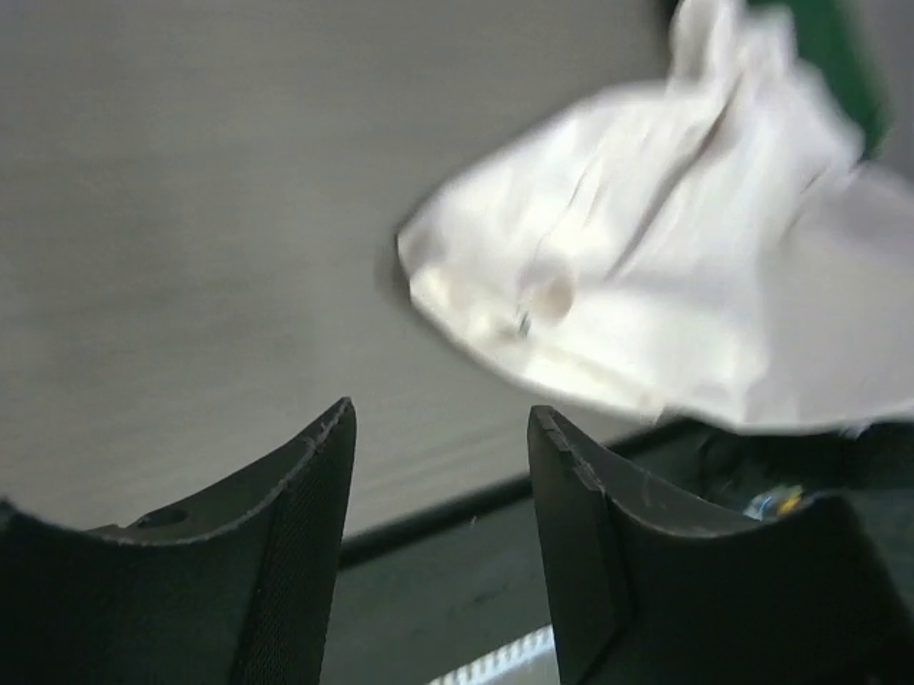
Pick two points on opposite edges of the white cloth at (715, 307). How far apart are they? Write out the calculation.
Physical size ~ 29.8 cm
Opposite edges: (564, 111), (808, 428)
Apparent size = sqrt((808 - 564)**2 + (428 - 111)**2) = 400 px
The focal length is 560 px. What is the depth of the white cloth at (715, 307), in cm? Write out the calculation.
Distance from the camera = focal length * physical size / apparent size = 560 * 29.8 / 400 = 41.7 cm
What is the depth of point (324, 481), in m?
0.11
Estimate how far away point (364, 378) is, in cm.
34.7
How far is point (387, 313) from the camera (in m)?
0.35
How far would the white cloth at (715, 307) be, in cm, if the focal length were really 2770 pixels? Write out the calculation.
Distance from the camera = focal length * physical size / apparent size = 2770 * 29.8 / 400 = 206.4 cm
